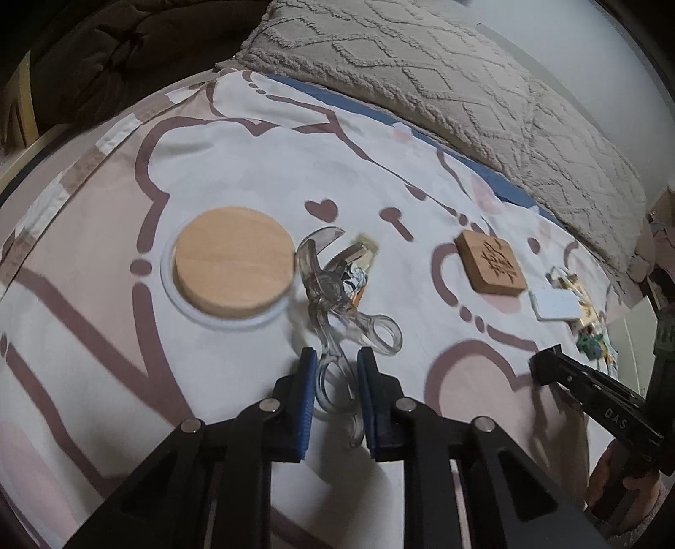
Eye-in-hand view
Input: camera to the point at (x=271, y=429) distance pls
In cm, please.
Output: Somewhere near 7.0 centimetres.
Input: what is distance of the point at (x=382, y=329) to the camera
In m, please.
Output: Roughly 0.145 metres.
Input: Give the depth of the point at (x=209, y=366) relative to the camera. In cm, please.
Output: Around 10.3 centimetres.
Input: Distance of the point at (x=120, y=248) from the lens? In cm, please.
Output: Roughly 10.9 centimetres.
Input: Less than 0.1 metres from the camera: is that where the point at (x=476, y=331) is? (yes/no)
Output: no
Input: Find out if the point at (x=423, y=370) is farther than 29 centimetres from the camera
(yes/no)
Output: no
